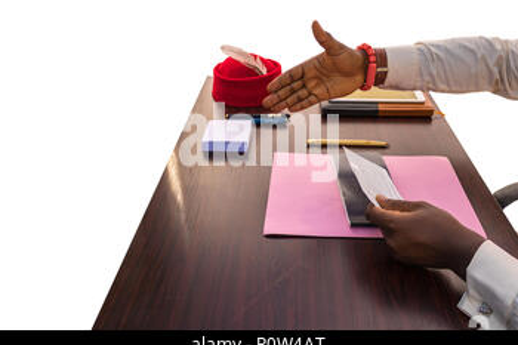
Do you know how wide the pen on desk seen at (348,142) is?
0.5 inches
Could you tell me how long the pen on desk seen at (348,142) is in the real world?
6.2 inches
depth from camera for the pink folder seen at (323,197)
31.6 inches
How much length does the pink folder seen at (323,197) have?
13.1 inches
What's the length of the vector from the shirt cuff seen at (493,282) to the red cap seen at (243,82)?
26.6 inches
the blue and white box seen at (227,136) or the shirt cuff seen at (493,282) nearer to camera
the shirt cuff
